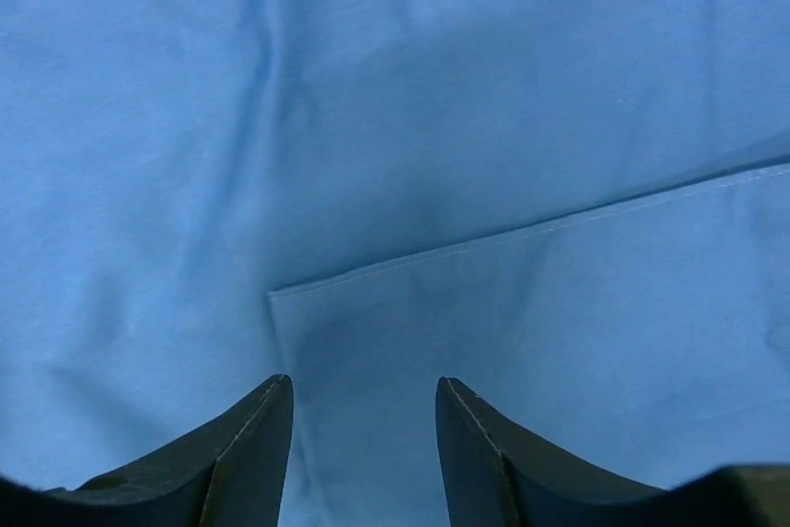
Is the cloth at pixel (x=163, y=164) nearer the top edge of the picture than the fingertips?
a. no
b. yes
b
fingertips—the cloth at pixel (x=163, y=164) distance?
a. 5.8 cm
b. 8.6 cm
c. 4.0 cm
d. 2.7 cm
b
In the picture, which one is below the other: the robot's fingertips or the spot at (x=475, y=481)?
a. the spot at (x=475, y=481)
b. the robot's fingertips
a
